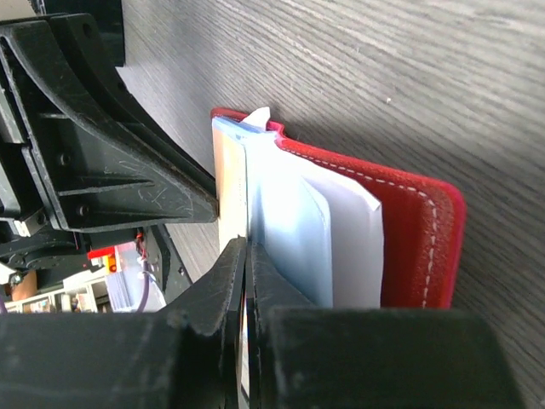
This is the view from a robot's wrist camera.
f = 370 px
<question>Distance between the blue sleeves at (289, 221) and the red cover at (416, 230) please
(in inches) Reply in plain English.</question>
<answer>The straight-line distance between the blue sleeves at (289, 221) and the red cover at (416, 230) is 1.7 inches.</answer>
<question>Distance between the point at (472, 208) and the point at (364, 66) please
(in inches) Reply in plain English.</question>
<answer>The straight-line distance between the point at (472, 208) and the point at (364, 66) is 1.9 inches.</answer>
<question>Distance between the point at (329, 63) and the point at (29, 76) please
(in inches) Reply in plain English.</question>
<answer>The straight-line distance between the point at (329, 63) and the point at (29, 76) is 4.8 inches.</answer>
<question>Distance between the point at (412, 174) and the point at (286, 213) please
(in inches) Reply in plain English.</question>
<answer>The straight-line distance between the point at (412, 174) and the point at (286, 213) is 1.8 inches.</answer>
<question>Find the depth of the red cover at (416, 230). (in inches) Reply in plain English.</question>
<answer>The z-distance from the camera to the red cover at (416, 230) is 3.8 inches.</answer>
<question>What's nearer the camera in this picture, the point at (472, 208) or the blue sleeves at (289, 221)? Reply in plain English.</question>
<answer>When the point at (472, 208) and the blue sleeves at (289, 221) are compared by distance to the camera, the closer is the point at (472, 208).</answer>
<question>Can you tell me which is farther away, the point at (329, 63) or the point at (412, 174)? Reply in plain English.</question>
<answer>Ranking the point at (329, 63) and the point at (412, 174) by depth, the farther comes out as the point at (329, 63).</answer>
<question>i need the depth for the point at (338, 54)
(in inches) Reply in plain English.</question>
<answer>The point at (338, 54) is at a depth of 4.4 inches.</answer>
